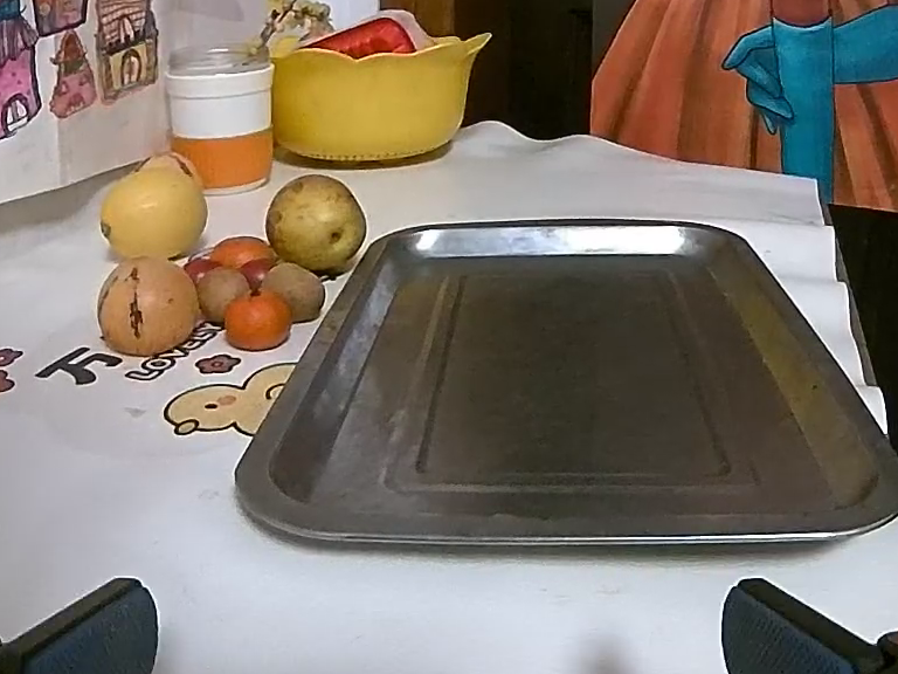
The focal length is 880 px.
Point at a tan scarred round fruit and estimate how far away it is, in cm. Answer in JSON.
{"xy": [146, 304], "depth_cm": 35.3}
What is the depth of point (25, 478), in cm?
27.3
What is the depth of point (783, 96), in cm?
92.9
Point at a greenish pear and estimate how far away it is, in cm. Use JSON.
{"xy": [316, 222], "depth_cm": 43.5}
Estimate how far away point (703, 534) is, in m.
0.23
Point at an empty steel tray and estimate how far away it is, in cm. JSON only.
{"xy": [571, 390], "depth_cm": 33.3}
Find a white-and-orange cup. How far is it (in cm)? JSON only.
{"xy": [220, 117], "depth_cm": 60.5}
